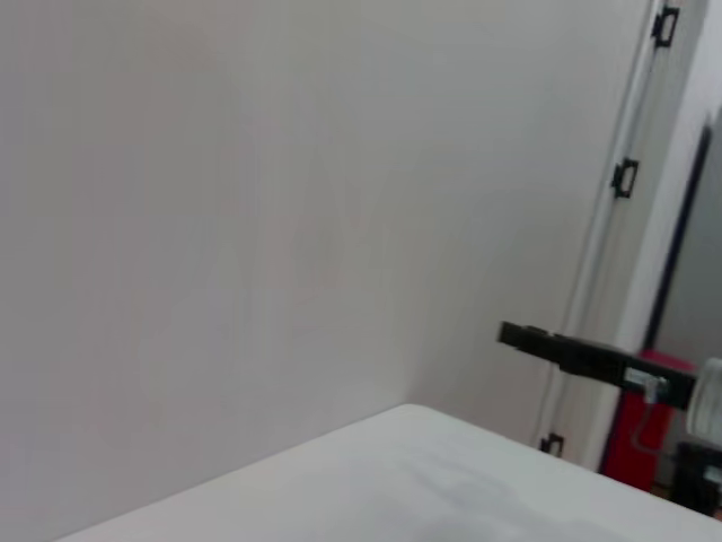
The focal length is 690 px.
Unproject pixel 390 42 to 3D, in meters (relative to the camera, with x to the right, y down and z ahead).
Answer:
(0.033, -0.206, 0.613)

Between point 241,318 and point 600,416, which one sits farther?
point 600,416

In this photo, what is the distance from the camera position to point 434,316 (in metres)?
0.853

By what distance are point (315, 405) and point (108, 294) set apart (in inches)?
11.53

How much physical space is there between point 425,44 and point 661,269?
189.1 centimetres

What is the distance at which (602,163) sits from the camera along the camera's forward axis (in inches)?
54.70

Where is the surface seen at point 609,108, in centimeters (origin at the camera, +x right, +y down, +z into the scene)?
(49.2, -31.7, 133.2)

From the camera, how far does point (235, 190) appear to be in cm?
48.3

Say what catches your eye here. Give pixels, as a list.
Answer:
- distant black bar (581, 353)

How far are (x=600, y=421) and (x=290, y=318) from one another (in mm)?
1769

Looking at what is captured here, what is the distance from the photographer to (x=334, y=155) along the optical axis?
580 millimetres

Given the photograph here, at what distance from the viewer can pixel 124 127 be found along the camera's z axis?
15.09 inches

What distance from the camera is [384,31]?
600mm

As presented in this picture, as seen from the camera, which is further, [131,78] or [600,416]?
[600,416]

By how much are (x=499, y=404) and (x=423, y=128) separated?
0.615 metres

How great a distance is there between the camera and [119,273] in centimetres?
41.0

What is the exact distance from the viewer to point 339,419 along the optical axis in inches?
27.72

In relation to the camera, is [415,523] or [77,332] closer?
[77,332]
